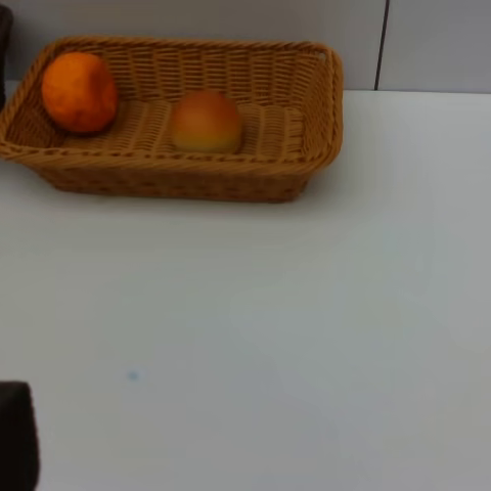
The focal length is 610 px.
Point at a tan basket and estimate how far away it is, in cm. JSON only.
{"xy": [181, 179], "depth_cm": 51.2}
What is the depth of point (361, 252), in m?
0.502
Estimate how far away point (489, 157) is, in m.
0.578
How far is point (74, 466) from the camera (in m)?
0.386
